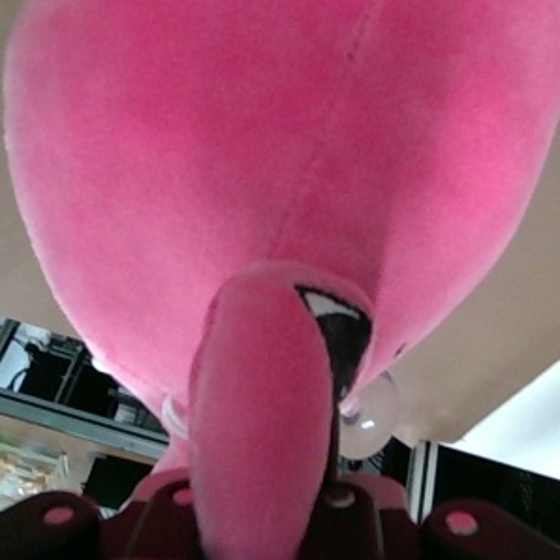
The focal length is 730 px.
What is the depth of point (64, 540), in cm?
10.6
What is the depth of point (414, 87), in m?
0.163
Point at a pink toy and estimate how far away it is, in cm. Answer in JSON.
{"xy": [288, 64], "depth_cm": 16.3}
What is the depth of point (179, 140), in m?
0.160
